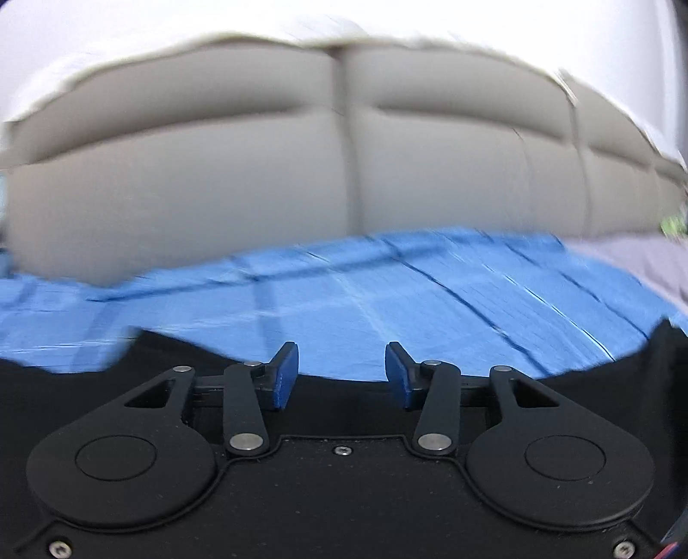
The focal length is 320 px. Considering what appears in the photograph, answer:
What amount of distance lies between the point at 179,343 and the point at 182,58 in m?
0.460

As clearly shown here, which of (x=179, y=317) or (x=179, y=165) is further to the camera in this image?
(x=179, y=165)

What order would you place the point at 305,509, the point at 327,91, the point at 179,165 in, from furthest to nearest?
1. the point at 327,91
2. the point at 179,165
3. the point at 305,509

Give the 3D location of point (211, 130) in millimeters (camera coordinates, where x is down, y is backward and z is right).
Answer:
(-225, -448, -213)

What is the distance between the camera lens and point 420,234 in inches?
20.94

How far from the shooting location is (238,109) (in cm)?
46.3

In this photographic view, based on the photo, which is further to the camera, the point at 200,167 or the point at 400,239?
the point at 400,239

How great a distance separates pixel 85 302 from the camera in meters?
0.371

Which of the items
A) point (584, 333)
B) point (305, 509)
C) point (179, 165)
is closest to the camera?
point (305, 509)

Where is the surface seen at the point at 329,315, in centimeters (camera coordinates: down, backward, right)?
(4.8, -34.3, -1.7)

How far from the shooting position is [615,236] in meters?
0.738

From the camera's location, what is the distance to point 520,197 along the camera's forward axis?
0.587m

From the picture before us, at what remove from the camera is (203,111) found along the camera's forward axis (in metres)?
0.443

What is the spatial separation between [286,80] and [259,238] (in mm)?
277

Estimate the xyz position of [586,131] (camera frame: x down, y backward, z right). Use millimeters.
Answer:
(-412, -680, 711)

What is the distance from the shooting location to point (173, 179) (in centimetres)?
42.3

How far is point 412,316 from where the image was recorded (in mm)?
341

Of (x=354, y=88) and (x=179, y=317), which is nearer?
(x=179, y=317)

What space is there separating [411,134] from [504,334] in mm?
392

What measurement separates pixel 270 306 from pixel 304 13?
1.813 ft

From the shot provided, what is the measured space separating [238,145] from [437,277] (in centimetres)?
35.9

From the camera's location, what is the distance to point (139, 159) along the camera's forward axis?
1.334 feet

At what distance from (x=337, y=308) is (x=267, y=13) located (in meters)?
0.556
